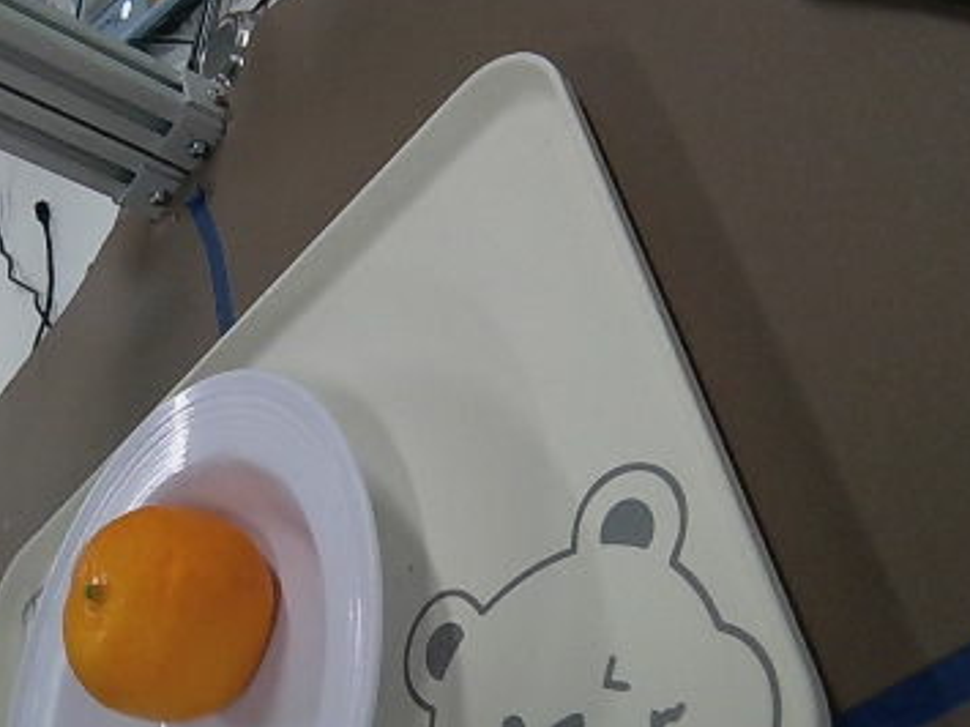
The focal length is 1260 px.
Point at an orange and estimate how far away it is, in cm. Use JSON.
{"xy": [173, 594], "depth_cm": 41.0}
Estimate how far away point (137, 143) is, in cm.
57.3
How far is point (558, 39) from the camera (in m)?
0.408
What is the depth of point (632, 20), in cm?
38.3
